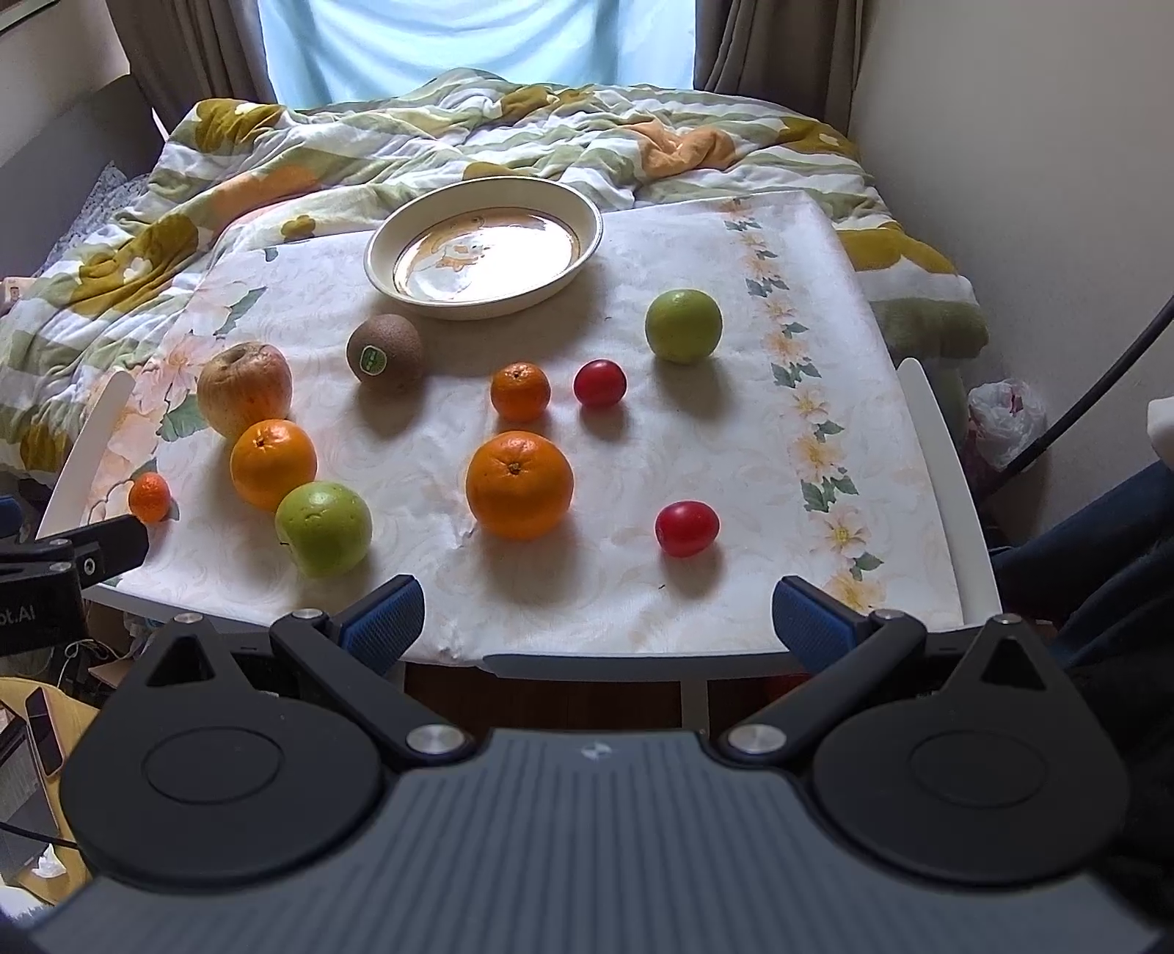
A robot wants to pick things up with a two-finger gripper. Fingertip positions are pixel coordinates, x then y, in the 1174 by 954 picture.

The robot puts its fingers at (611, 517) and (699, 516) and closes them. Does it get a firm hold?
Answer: No

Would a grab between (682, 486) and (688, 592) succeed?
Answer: Yes

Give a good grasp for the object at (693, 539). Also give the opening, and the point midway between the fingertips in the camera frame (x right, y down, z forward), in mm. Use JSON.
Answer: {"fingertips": [[682, 499], [687, 578]], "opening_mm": 47, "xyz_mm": [49, 46, 290]}

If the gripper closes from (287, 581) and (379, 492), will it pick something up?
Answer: Yes

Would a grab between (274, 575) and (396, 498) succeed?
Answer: Yes

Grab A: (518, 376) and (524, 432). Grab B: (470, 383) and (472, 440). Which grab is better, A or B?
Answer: A

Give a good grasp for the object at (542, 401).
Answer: [[483, 415], [561, 395]]

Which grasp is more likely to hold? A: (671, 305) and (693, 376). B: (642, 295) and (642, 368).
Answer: A

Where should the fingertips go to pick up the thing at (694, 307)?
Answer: [[638, 305], [732, 372]]

